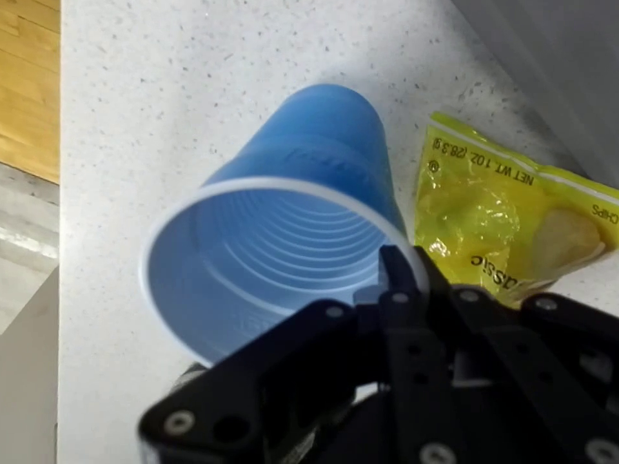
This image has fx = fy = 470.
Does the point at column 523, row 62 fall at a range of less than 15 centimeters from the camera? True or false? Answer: False.
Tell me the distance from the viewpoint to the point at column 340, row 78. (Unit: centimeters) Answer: Somewhere near 24.6 centimeters.
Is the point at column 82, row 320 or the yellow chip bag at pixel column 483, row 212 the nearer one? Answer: It's the yellow chip bag at pixel column 483, row 212.
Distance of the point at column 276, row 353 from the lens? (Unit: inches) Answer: About 4.0 inches from the camera.
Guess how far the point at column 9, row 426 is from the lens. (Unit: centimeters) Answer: About 107.4 centimeters from the camera.
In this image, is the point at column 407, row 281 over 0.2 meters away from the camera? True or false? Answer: False.
